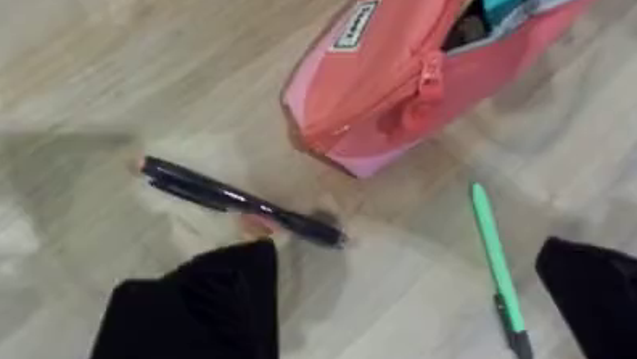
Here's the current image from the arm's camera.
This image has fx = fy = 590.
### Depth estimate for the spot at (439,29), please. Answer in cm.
That's 29.7 cm.

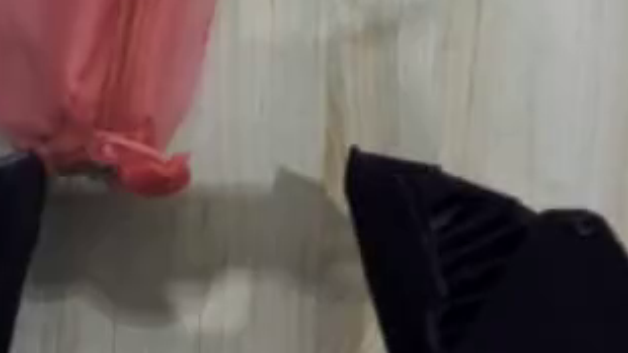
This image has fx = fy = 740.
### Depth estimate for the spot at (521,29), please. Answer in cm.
That's 31.6 cm.

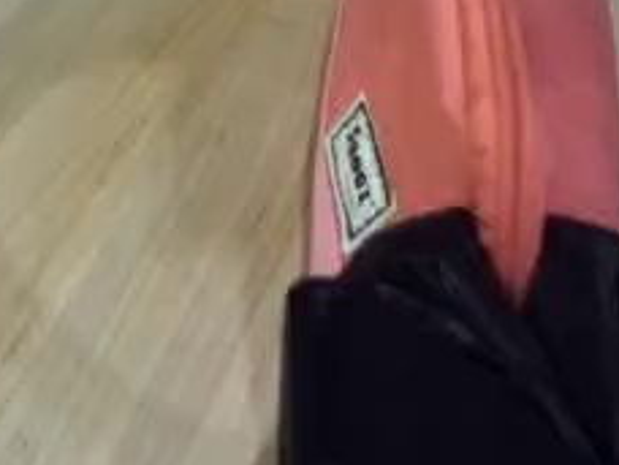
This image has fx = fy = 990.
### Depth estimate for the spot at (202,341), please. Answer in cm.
That's 25.7 cm.

